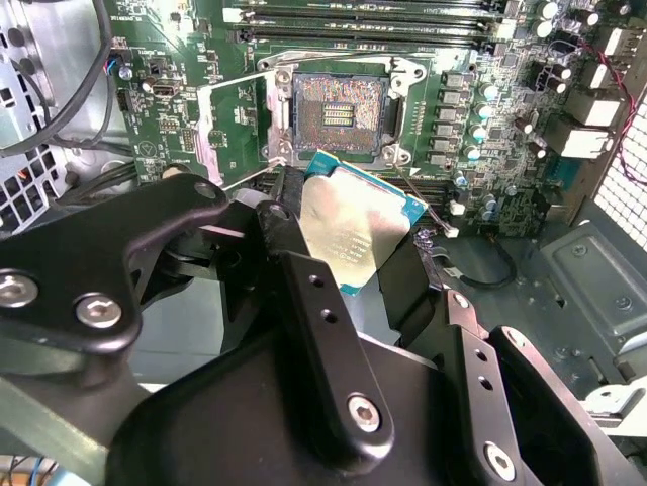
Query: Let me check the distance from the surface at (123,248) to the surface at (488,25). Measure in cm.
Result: 23.2 cm
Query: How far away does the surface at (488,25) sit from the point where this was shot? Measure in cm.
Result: 22.3 cm
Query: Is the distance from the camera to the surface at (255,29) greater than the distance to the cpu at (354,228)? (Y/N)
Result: Y
